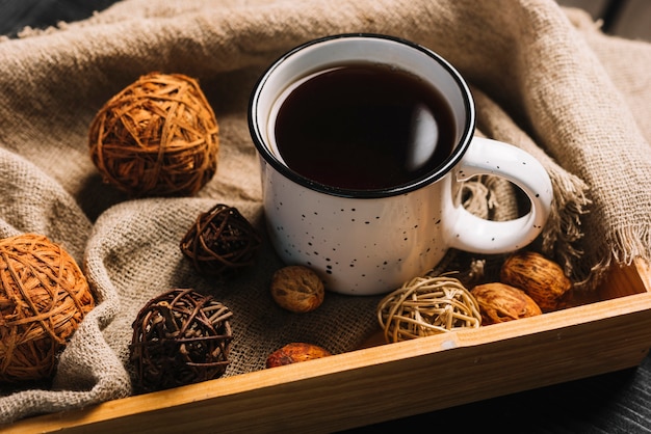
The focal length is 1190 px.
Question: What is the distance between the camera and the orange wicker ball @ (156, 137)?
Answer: Approximately 48.7 cm.

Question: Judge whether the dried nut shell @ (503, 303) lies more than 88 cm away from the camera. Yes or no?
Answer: No.

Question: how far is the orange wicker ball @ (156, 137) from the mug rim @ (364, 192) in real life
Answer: Approximately 10.1 cm.

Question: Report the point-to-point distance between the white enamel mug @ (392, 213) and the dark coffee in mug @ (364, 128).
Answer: Approximately 4.7 cm.

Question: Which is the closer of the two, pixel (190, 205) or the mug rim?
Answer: The mug rim.

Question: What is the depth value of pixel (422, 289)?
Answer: Approximately 47.1 cm.

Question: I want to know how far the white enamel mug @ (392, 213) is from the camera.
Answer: Approximately 44.7 cm.

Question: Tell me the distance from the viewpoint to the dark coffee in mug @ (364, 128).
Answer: Approximately 47.7 cm.

